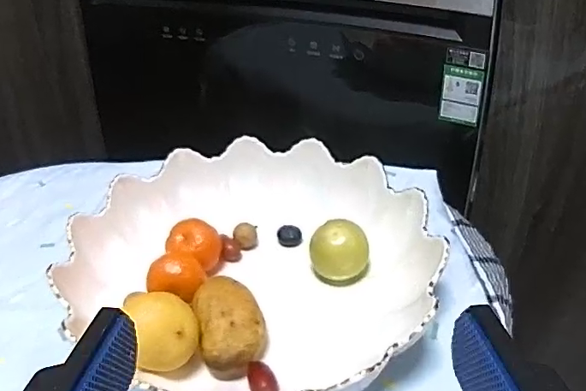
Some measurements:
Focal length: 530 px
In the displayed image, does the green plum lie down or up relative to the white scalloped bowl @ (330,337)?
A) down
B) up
B) up
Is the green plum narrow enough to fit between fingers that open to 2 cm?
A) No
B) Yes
A) No
